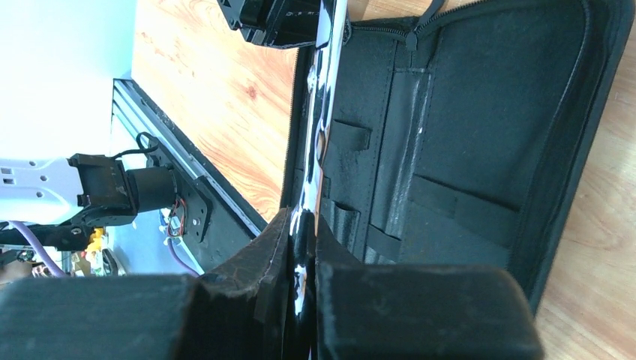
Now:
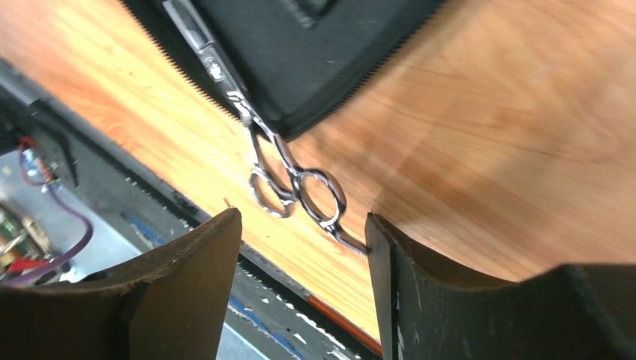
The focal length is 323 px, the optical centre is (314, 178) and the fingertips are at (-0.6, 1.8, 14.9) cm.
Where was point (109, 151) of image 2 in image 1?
[243, 219]
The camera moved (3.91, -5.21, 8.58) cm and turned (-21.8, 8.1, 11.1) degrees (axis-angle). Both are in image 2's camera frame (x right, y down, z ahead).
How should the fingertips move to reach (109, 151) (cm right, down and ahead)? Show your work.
In image 1: (243, 219)
Lens distortion: small
With the camera's turn undone = (243, 219) rotated by (21.8, -8.1, -11.1) degrees = (189, 112)
Shift in x = 189 - 109 = 80 px
Pixels from centre = 189 - 314 = -125 px
Depth = (focal length · move right - pixels from centre · move ahead) / shift = (323 · 3.91 - (-125) · 8.58) / 80 = (1262.93 - (-1072.5)) / 80 = 2335.43 / 80 = 29.2 cm
Right of the camera ≈ -18.8 cm
Down from the camera ≈ -2.4 cm
From the fingertips = (right, down, depth) - fingertips = (-18.8, -2.4, 29.2) - (-0.6, 1.8, 14.9) = (-18.2, -4.2, 14.3) cm
Is that point where the fingertips would close? no
